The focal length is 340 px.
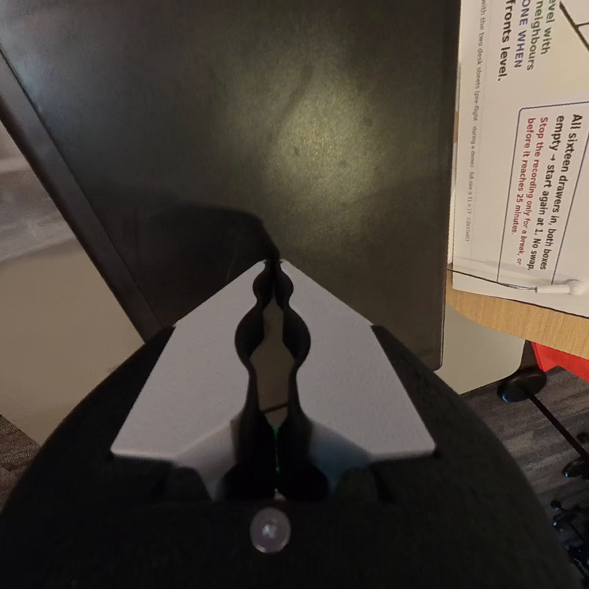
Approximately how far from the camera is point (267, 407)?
0.668 feet

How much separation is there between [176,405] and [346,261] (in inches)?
4.44

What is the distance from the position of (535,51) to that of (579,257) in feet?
0.417

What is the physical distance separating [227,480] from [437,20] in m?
0.199

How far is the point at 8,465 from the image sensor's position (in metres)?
1.282

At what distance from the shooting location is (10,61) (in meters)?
0.095

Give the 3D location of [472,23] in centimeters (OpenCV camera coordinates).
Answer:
(9.8, -15.1, 19.4)

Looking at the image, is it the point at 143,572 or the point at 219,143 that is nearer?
the point at 143,572

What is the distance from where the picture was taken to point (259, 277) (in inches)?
4.67

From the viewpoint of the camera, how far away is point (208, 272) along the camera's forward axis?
14.7 centimetres

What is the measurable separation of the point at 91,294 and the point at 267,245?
0.300 metres

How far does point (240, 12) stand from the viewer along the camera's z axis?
10.5 centimetres

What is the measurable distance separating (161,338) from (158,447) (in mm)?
33

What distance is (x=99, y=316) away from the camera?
374 millimetres

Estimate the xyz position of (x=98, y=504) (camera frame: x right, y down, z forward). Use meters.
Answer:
(-0.033, 0.035, 0.054)

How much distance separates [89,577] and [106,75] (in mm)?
127

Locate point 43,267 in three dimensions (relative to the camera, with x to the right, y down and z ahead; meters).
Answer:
(-0.260, -0.027, 0.330)

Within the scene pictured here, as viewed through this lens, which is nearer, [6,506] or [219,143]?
[6,506]

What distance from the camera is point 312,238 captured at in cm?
15.2

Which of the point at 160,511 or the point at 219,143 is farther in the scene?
the point at 219,143

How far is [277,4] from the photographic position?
106 millimetres
